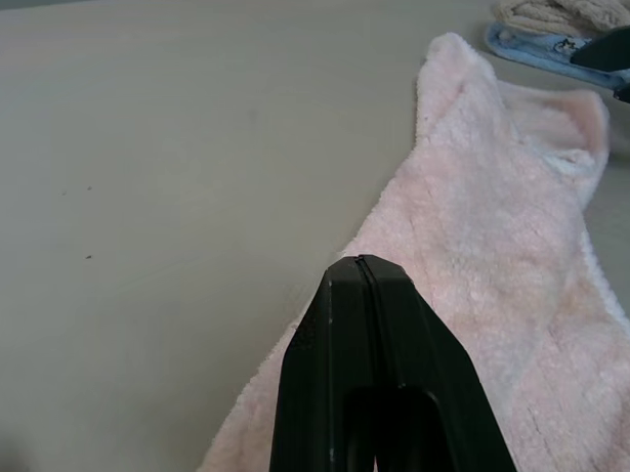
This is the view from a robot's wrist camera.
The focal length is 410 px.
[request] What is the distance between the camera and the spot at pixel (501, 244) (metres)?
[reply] Roughly 0.18 metres from the viewpoint.
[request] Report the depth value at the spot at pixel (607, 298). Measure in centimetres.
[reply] Close to 19 centimetres.
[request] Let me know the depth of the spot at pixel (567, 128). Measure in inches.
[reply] Maybe 12 inches.
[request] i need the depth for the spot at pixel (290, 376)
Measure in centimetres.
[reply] About 6 centimetres.
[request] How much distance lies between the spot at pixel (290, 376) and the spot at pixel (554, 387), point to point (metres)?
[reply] They're about 0.13 metres apart.
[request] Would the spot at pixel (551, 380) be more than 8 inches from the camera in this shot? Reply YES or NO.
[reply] NO
